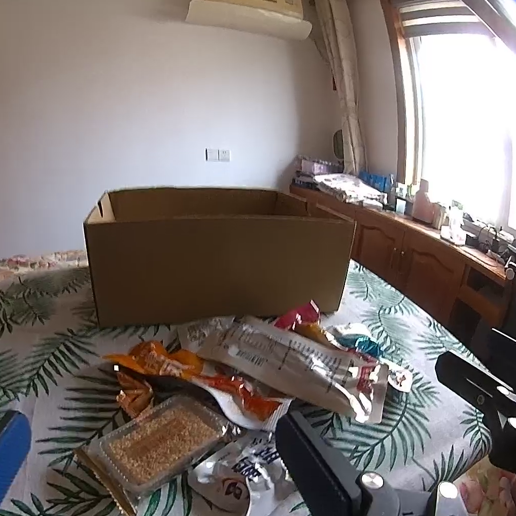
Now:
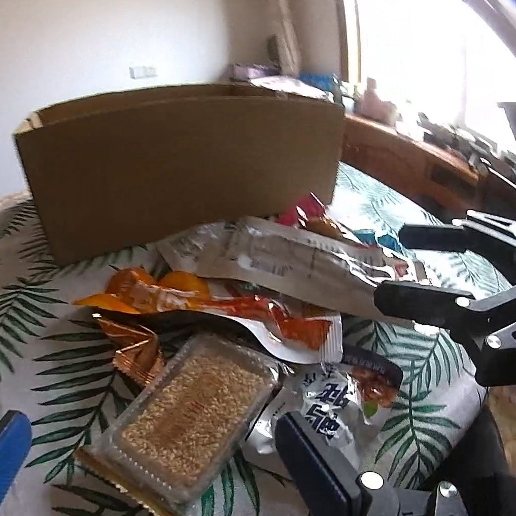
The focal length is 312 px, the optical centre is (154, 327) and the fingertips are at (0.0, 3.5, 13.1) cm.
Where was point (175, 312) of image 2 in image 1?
[170, 377]
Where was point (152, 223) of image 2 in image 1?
[178, 309]
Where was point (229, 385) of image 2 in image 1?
[190, 431]
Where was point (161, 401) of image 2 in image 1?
[141, 431]
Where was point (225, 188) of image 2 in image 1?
[239, 290]
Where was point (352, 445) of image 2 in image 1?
[270, 492]
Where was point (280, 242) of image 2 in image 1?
[263, 339]
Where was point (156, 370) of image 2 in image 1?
[144, 411]
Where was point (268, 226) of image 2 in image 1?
[261, 325]
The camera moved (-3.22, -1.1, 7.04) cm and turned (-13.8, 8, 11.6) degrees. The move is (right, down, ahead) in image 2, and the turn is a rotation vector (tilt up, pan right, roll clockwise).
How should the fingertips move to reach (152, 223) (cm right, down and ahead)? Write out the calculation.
Same point in image 1: (178, 309)
Lens distortion: small
Without the rotation = (178, 309) rotated by (13.8, -8, -11.6) degrees = (122, 231)
Shift in x = 122 − 152 = -30 px
Pixels from centre = 122 − 154 = -32 px
Depth = (focal length × move right − pixels from centre × move ahead) ÷ shift = (312 × (-3.22) − (-32) × 7.04) ÷ (-30) = (-1004.64 − (-225.28)) ÷ (-30) = -779.36 ÷ (-30) = 26.0 cm
Right of the camera ≈ -0.1 cm
Down from the camera ≈ -9.0 cm
From the fingertips = (right, down, depth) − fingertips = (-0.1, -9.0, 26.0) − (0.0, 3.5, 13.1) = (-0.1, -12.5, 12.9) cm
Would closing now pinch that exact spot? no
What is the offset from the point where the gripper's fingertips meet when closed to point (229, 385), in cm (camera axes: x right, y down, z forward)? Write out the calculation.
Same point in image 1: (190, 431)
Lens distortion: small
Without the rotation = (190, 431) rotated by (13.8, -8, -11.6) degrees = (157, 348)
Shift in x = 157 − 229 = -72 px
Pixels from centre = 157 − 154 = 3 px
Depth = (focal length × move right − pixels from centre × move ahead) ÷ shift = (312 × (-3.22) − 3 × 7.04) ÷ (-72) = (-1004.64 − 21.12) ÷ (-72) = -1025.76 ÷ (-72) = 14.2 cm
Right of the camera = (x − centre x) × depth ÷ focal length = (229 − 154) × 14.2 ÷ 312 = 3.4 cm
Down from the camera = (y − centre y) × depth ÷ focal length = (385 − 327) × 14.2 ÷ 312 = 2.6 cm
From the fingertips = (right, down, depth) − fingertips = (3.4, 2.6, 14.2) − (0.0, 3.5, 13.1) = (3.4, -0.9, 1.1) cm
Would closing now pinch that exact spot? maybe
